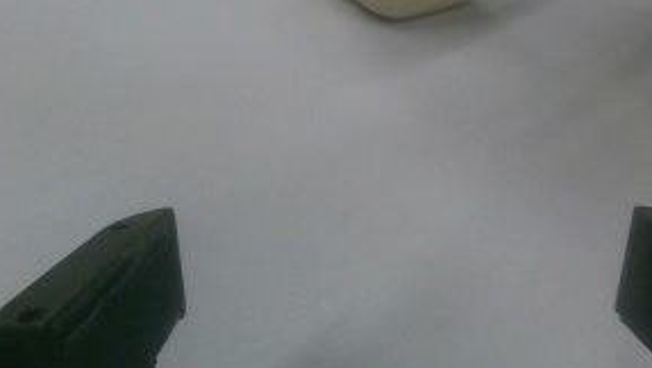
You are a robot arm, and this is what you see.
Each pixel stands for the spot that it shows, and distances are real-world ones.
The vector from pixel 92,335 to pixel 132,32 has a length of 0.216 meters.
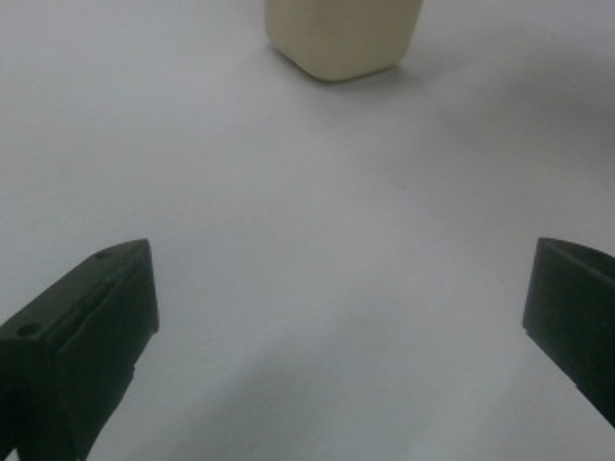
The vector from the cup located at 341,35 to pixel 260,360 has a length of 0.184 meters.
